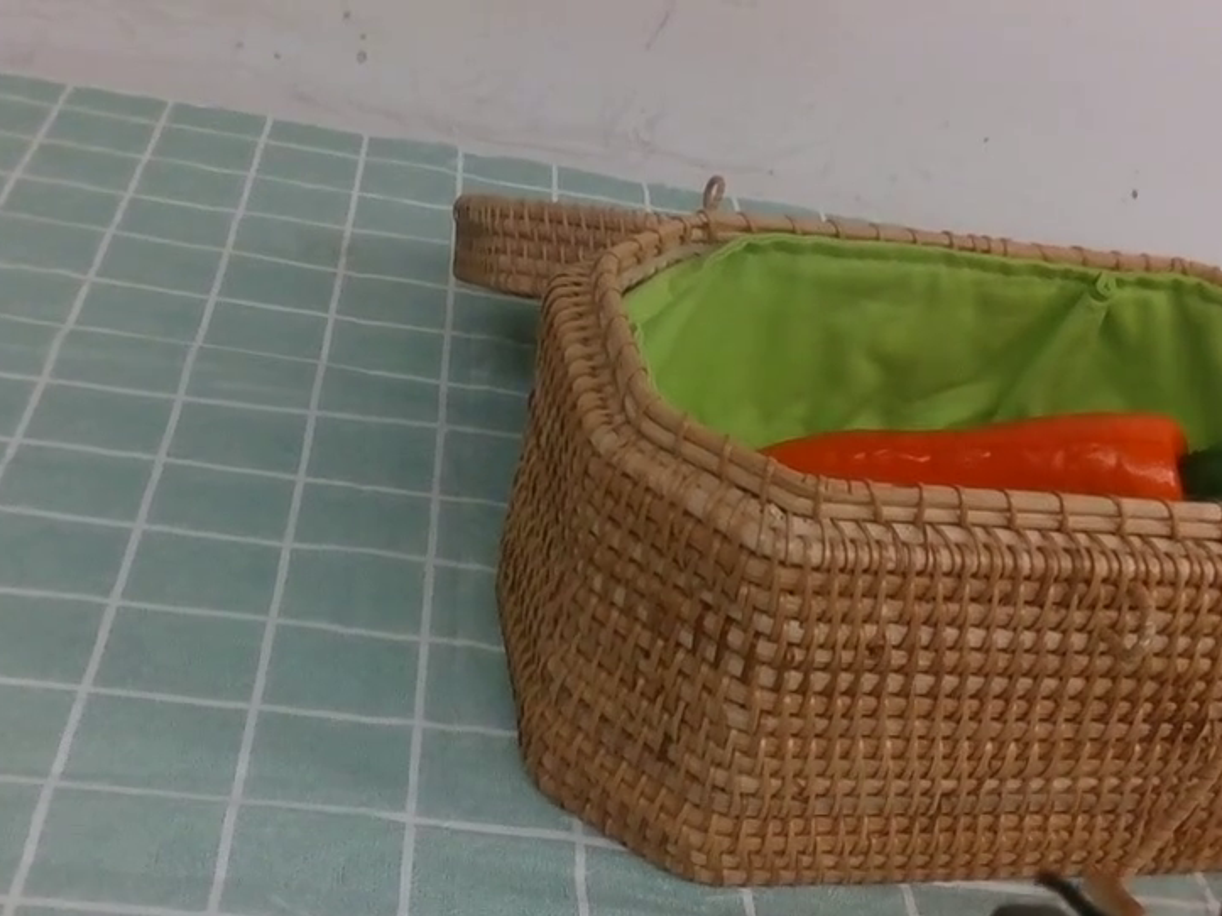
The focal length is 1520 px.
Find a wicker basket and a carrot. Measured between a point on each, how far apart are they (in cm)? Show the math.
Wicker basket: at (871, 681), depth ≈ 38.2 cm
Carrot: at (1074, 453), depth ≈ 45.5 cm
Offset across the image ≈ 10.0 cm
Depth offset = 45.5 - 38.2 = 7.3 cm
Straight-line distance = sqrt(offset across the image^2 + depth offset^2) = sqrt(10.0^2 + 7.3^2) = 12.4 cm
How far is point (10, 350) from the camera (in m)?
0.579
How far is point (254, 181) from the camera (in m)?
0.735
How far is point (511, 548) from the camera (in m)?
0.479
